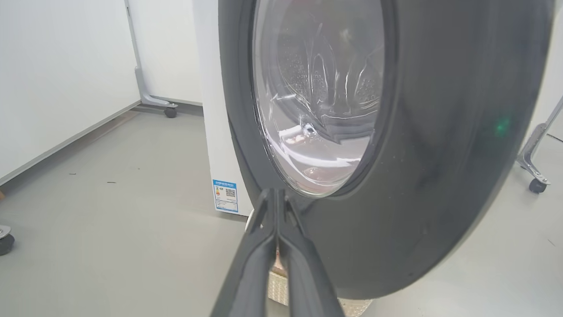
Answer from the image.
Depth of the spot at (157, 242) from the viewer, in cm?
52.8 cm.
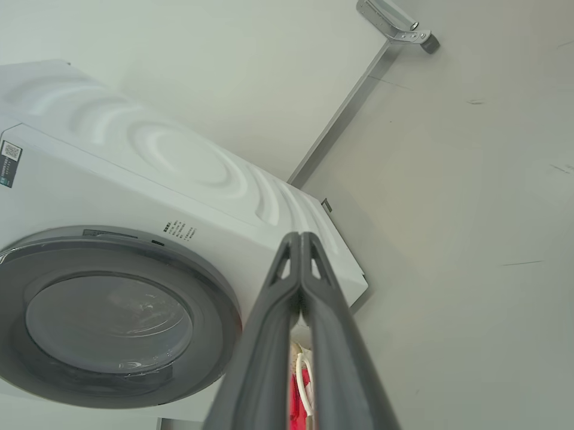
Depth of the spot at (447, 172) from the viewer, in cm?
62.9 cm.
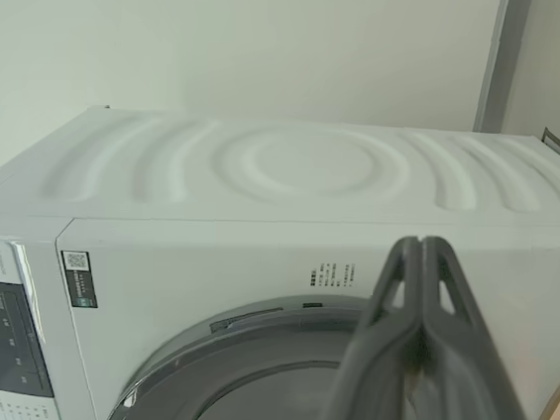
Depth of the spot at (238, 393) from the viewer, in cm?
57.5 cm.
